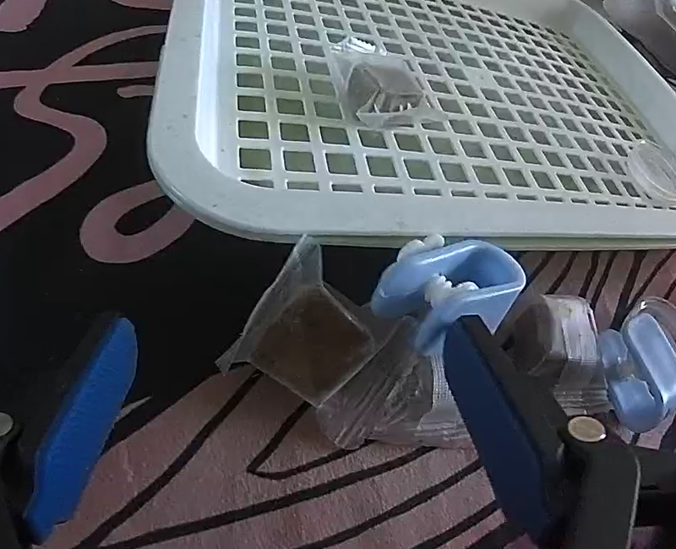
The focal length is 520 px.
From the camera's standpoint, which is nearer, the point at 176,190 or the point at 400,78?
the point at 176,190

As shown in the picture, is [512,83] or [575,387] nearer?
[575,387]

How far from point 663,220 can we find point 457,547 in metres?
0.146

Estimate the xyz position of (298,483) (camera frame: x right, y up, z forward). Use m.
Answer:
(-0.009, -0.055, 0.129)

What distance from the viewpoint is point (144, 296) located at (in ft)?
0.482

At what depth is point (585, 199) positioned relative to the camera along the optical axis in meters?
0.217

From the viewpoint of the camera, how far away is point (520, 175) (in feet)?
0.700

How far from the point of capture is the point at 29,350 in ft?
0.410

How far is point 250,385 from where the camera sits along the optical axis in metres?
0.141

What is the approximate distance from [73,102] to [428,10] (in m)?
0.226

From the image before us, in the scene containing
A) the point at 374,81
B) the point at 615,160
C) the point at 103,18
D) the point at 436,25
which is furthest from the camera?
the point at 436,25

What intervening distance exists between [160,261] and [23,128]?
0.082m

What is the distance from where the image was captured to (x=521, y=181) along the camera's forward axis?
21.1cm

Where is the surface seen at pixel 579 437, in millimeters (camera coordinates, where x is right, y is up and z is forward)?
(40, -29, 78)

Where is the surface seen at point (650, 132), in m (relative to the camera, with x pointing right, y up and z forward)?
(0.207, 0.083, 0.288)

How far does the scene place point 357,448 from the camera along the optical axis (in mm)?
139

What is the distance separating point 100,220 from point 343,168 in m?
0.088

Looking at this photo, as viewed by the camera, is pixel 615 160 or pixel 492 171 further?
pixel 615 160

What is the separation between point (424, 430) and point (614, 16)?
497 millimetres

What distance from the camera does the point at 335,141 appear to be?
7.61 inches

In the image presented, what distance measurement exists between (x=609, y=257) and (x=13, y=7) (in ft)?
1.074

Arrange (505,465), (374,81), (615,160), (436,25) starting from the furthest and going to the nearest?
(436,25), (615,160), (374,81), (505,465)

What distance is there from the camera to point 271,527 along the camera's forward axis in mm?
120
